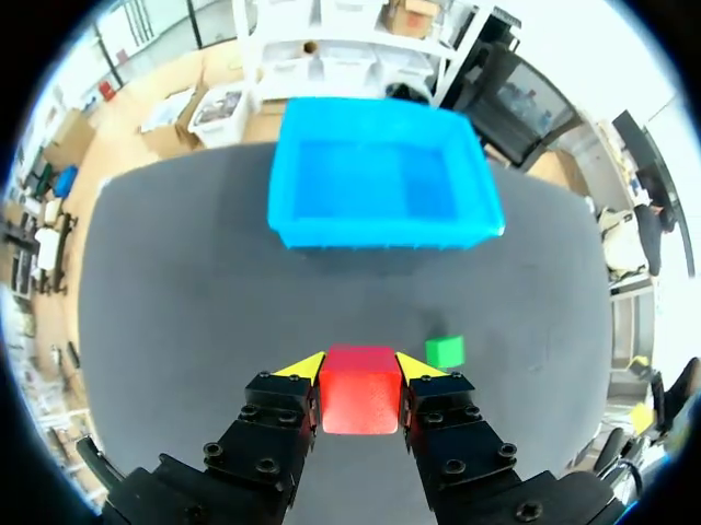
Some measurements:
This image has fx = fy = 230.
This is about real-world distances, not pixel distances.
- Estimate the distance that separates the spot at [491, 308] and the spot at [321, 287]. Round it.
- Around 21 centimetres.
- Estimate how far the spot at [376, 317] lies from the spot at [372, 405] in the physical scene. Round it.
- It comes to 15 centimetres.
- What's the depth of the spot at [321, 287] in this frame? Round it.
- Estimated at 23 centimetres.
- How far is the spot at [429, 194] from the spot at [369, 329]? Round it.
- Approximately 18 centimetres.
